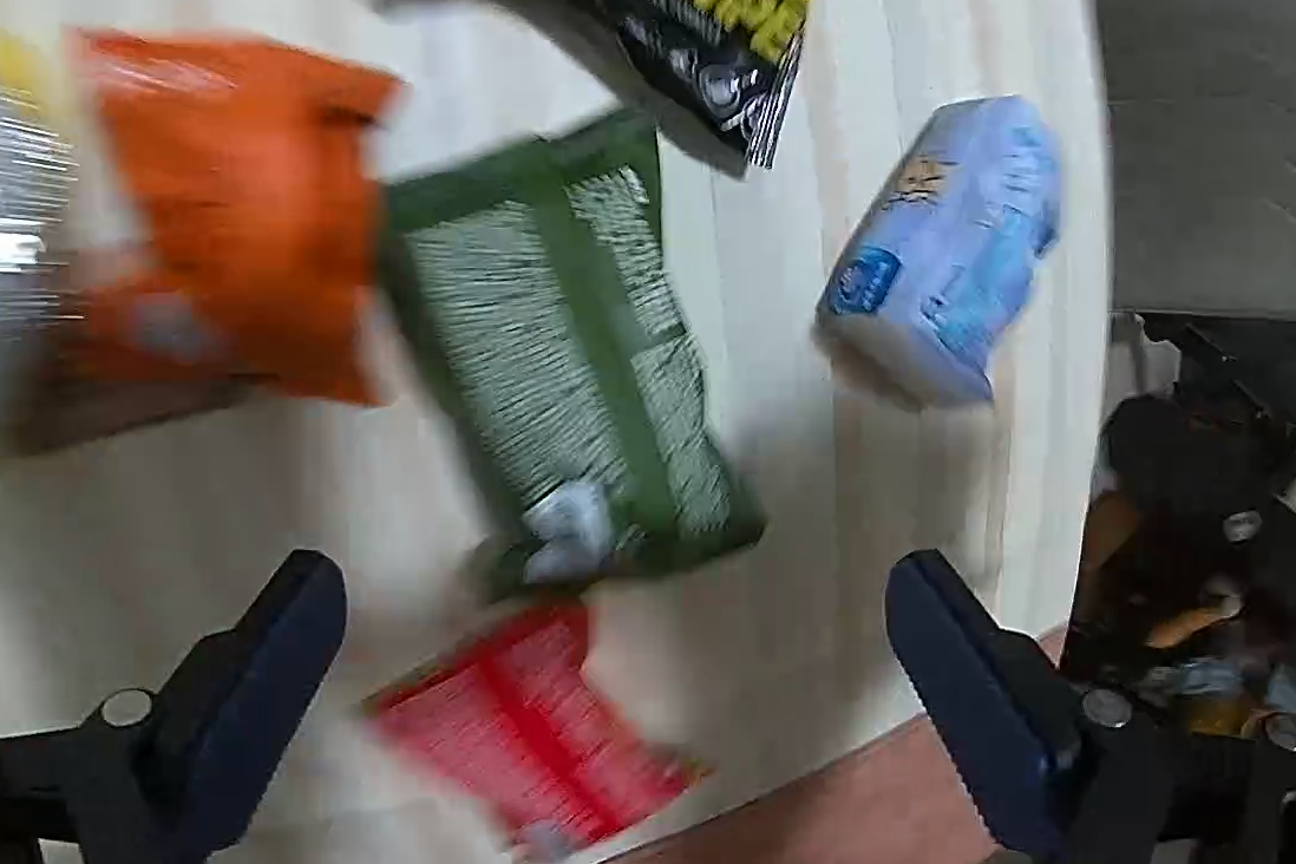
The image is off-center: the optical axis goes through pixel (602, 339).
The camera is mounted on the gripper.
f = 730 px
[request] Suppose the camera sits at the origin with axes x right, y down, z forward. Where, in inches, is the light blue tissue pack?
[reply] (4.0, -1.2, 7.9)
